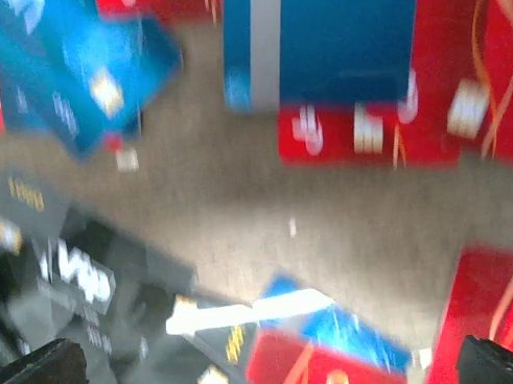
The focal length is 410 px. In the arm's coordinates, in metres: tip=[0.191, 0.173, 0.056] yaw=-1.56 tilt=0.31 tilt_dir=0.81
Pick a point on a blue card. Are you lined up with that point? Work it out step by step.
Blue card: at (350, 333)
Spot straight below the gripper: (301, 289)
Error right in the picture ≈ 0.017 m
Error up in the picture ≈ -0.014 m
Picture right, in the arm's axes = (cos(yaw), sin(yaw)) = (cos(-1.56), sin(-1.56)) = (0.011, -1.000)
Picture up, in the arm's axes = (-sin(yaw), cos(yaw)) = (1.000, 0.011)
Move = error right × picture right + error up × picture up = 0.017 × (0.011, -1.000) + (-0.014) × (1.000, 0.011) = (-0.014, -0.017) m
New position = tip + move = (0.191, 0.173) + (-0.014, -0.017) = (0.177, 0.156) m
Length of the move = √((-0.014)² + (-0.017)²) = 0.022 m
Lined up (within 0.02 m)? 0.022 ≥ 0.02, so no
